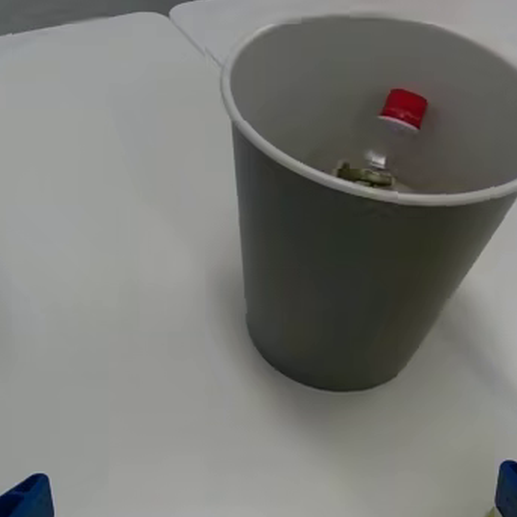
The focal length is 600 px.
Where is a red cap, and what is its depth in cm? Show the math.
Position in the image: (406, 107)
Opposite edges: (387, 101), (424, 114)
Apparent size = sqrt((424 - 387)**2 + (114 - 101)**2) = 39 px
Actual size ~ 2.9 cm
Distance = focal length * actual size / apparent size = 600 * 2.9 / 39 = 44.6 cm
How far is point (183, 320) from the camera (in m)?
0.526
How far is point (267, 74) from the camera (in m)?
0.409
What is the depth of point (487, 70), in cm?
40.7
